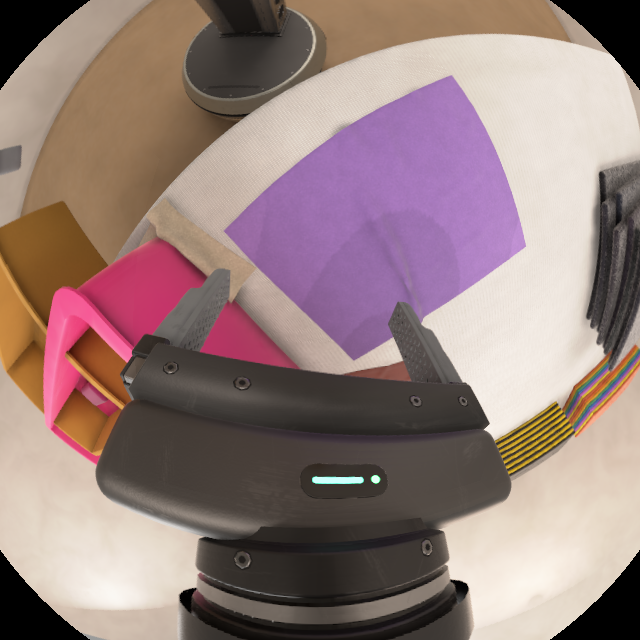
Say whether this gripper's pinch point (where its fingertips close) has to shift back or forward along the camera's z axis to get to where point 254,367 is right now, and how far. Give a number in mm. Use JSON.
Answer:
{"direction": "back", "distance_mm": 89}

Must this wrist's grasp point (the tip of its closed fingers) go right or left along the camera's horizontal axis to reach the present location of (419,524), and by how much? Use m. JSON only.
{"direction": "right", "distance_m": 0.024}

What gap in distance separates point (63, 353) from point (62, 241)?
22.4cm

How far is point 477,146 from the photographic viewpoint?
0.243m

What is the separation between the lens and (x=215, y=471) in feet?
0.120

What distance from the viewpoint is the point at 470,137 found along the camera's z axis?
0.775ft

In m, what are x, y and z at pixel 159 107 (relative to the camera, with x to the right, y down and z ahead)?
(-0.764, -1.012, 0.612)

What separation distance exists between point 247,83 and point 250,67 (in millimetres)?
69

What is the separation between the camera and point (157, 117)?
0.642 metres

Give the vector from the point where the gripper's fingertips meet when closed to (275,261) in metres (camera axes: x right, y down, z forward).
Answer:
(-0.065, -0.076, 0.204)

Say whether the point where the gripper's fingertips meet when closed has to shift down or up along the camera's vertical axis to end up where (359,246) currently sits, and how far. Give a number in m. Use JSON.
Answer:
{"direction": "up", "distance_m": 0.097}

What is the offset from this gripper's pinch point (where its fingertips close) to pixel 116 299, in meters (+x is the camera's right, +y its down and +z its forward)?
(-0.204, -0.007, 0.027)

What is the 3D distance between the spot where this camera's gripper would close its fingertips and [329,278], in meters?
0.230

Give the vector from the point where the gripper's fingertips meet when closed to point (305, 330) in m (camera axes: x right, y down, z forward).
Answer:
(-0.023, 0.033, 0.281)

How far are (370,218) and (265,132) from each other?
195mm

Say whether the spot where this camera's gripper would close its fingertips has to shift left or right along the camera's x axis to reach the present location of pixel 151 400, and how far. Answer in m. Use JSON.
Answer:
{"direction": "left", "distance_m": 0.039}

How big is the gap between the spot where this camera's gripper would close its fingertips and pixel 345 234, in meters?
0.219

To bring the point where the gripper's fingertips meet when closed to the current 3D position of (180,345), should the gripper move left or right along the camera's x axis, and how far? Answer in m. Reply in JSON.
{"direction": "left", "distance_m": 0.050}

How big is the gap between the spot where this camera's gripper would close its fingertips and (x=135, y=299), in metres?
0.203

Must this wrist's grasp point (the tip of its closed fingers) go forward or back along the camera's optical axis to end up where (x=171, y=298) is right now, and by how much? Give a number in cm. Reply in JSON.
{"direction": "forward", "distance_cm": 10.4}
